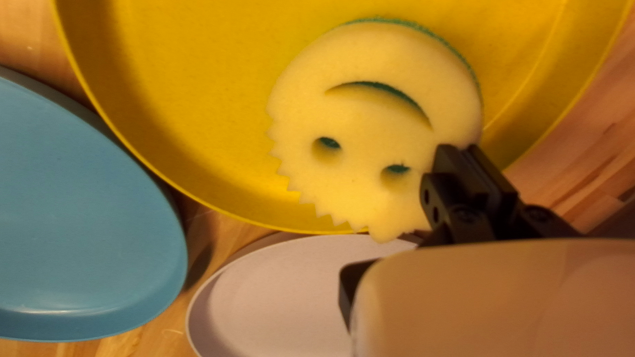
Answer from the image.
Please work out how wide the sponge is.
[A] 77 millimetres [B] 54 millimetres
[A] 77 millimetres
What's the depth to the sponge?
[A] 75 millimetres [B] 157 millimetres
[B] 157 millimetres
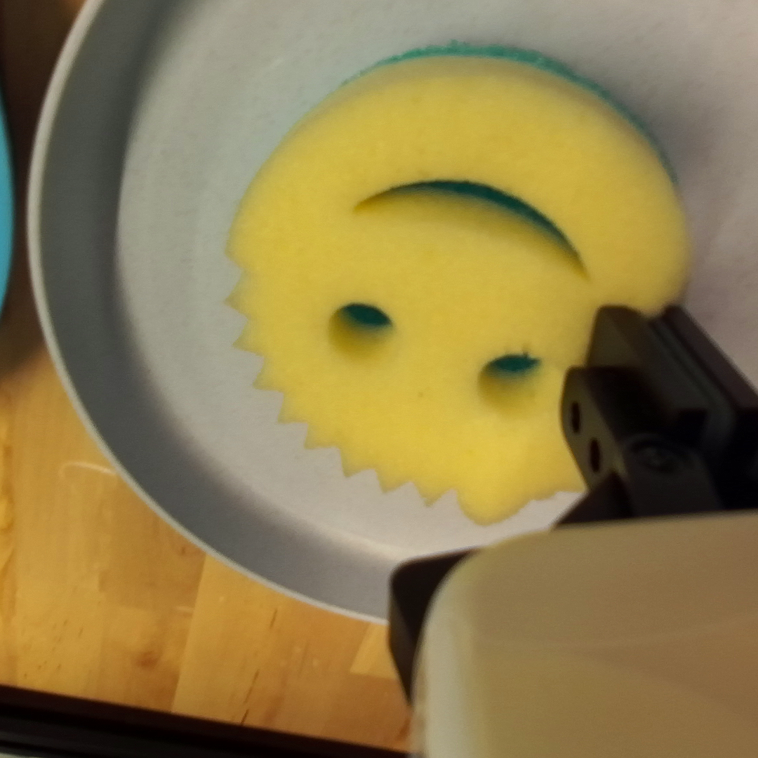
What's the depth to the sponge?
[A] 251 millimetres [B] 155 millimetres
[B] 155 millimetres
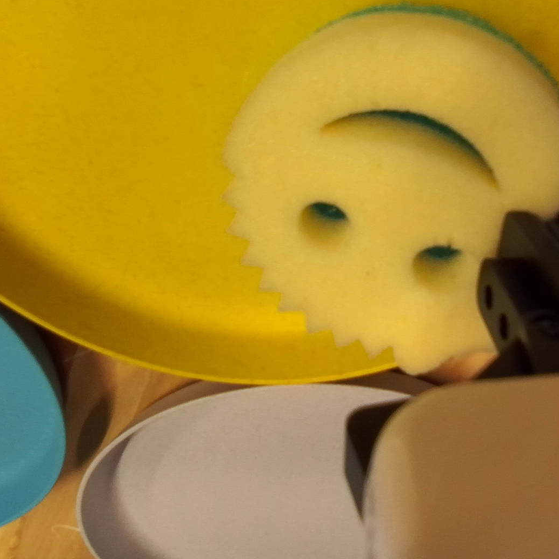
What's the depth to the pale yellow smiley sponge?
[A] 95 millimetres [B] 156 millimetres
[B] 156 millimetres
